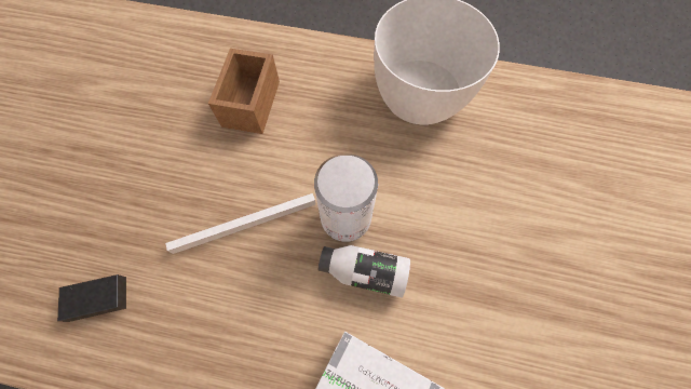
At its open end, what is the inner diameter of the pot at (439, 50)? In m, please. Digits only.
0.153
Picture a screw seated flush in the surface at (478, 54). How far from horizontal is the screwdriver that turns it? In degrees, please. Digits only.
8
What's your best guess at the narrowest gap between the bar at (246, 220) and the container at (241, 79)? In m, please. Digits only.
0.120
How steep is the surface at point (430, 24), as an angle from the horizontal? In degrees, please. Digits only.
83
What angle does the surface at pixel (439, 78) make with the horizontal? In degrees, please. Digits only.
0
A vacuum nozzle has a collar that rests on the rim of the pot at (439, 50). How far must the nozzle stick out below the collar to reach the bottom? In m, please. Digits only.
0.101
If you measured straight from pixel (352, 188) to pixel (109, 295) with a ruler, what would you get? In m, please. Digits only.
0.315
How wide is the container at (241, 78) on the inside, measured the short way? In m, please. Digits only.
0.047
